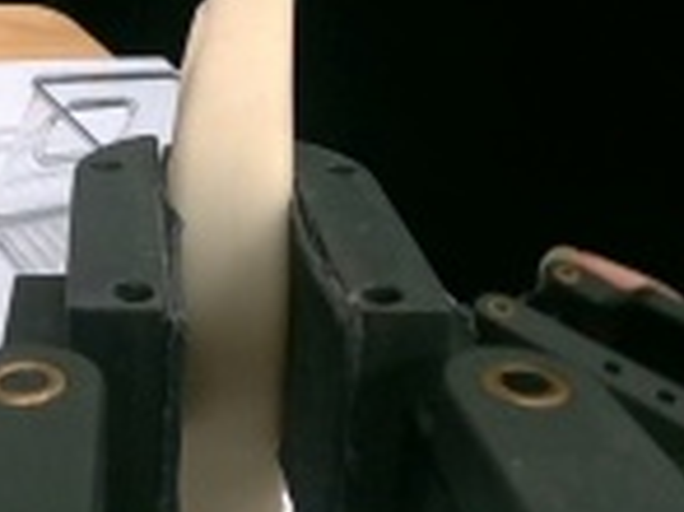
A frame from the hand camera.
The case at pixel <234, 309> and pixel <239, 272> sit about 3 mm from each other.
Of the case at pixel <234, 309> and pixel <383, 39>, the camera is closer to the case at pixel <234, 309>.
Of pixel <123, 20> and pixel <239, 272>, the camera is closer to pixel <239, 272>.
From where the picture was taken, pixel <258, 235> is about 95 mm away.
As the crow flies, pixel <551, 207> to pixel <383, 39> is 275 mm.
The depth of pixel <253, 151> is 99 mm.
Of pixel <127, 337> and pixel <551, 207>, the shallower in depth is pixel <127, 337>.
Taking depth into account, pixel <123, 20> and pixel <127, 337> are 1455 mm apart.
